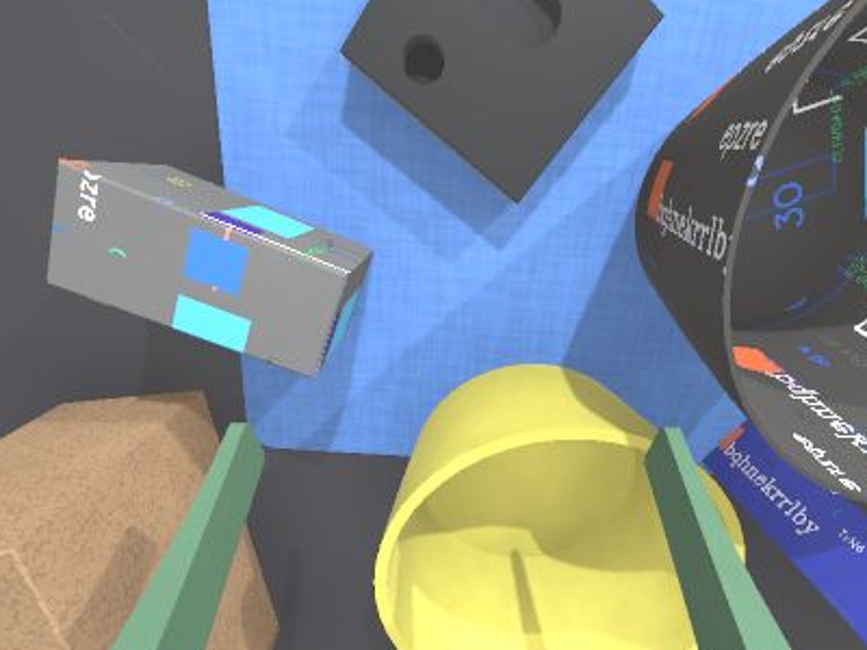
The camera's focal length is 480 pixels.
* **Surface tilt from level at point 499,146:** 0 deg
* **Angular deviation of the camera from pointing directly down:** 16 deg
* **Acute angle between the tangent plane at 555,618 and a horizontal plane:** 84 deg
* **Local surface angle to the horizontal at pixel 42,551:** 90 deg
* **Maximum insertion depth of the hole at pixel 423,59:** 0.8 centimeters
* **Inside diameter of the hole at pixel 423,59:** 1.3 centimeters
